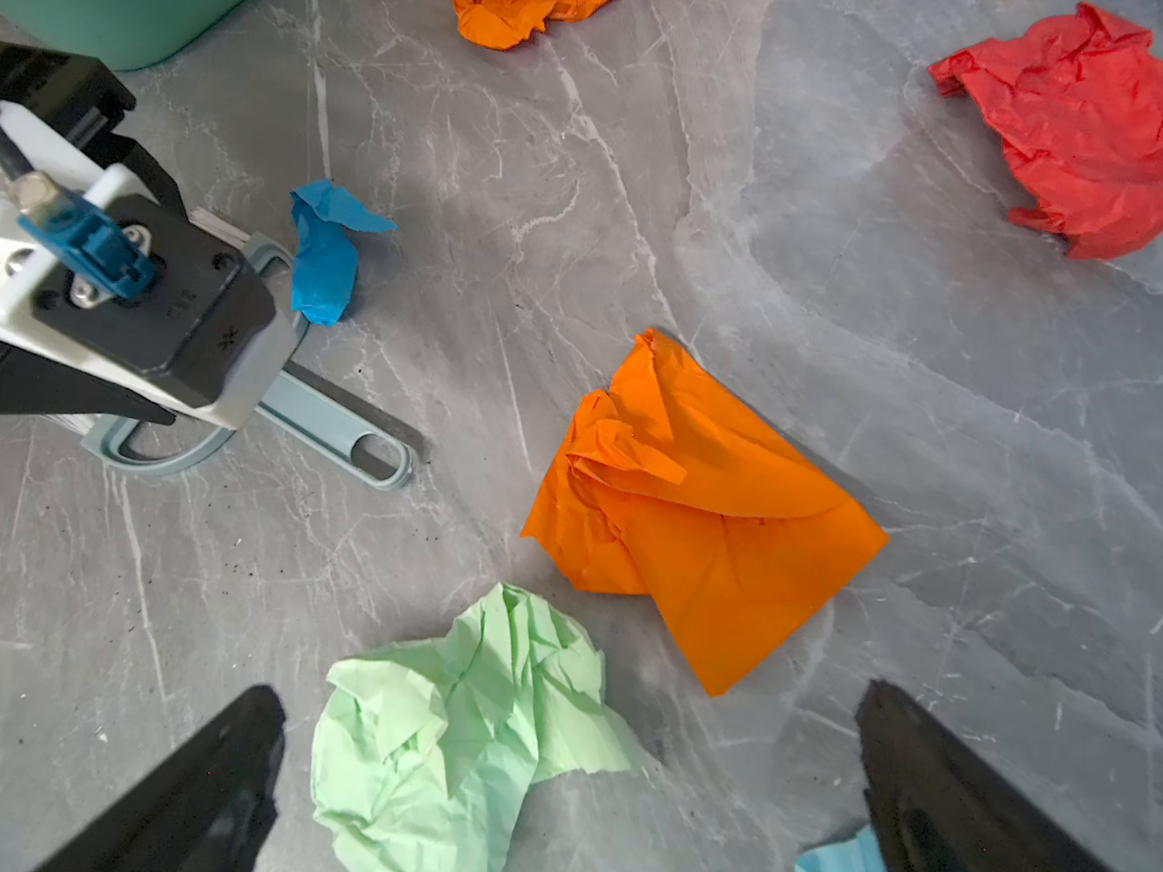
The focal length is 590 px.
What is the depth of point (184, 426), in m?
0.242
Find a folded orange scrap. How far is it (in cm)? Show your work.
Location: (704, 506)
Edge pixels: (625, 594), (772, 428)
Span in pixels = √((772 − 625)² + (594 − 428)²) = 222 px
Physical span ≈ 7.8 cm
Depth = focal length × physical span / span in pixels = 590 × 7.8 / 222 = 20.7 cm
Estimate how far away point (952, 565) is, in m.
0.201
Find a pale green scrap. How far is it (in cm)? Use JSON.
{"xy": [458, 744], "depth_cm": 15.9}
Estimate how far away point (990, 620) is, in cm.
19.3
